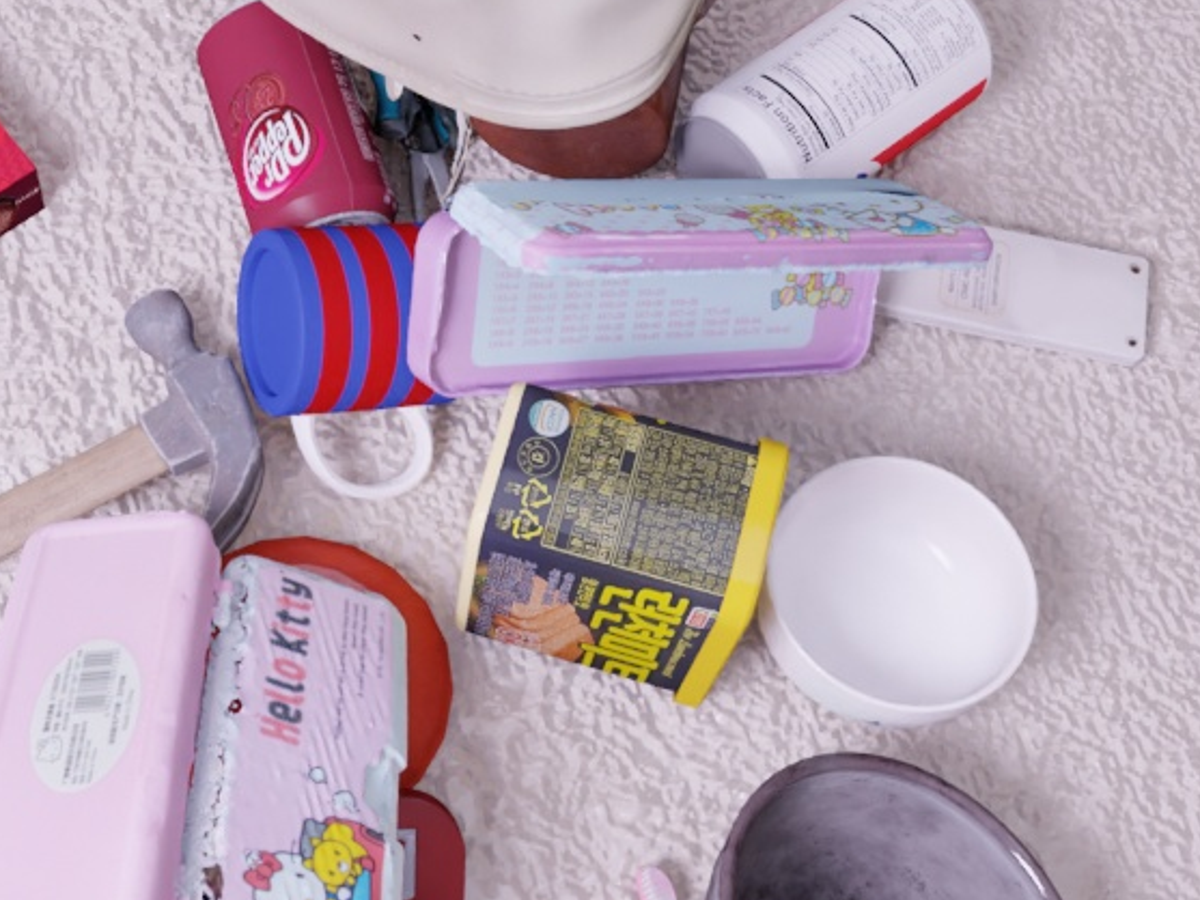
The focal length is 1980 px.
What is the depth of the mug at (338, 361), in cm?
79.8
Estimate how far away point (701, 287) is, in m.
0.71
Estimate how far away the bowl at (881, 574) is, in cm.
77.7
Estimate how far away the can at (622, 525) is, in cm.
74.3
